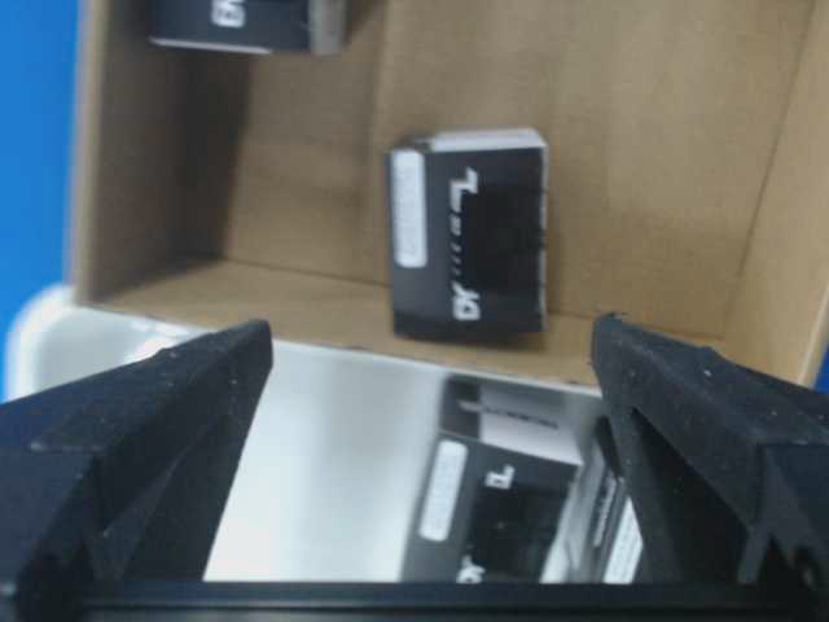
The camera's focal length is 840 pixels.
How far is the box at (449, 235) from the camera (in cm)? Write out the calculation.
Actual size ≈ 4.6 cm
Edges: (389, 235), (545, 235)
Size in pixels = 545 - 389 = 156 px
Distance from the camera = focal length * actual size / size in pixels = 840 * 4.6 / 156 = 24.8 cm
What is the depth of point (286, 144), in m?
0.299
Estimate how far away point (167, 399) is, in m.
0.108
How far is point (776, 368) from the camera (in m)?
0.254
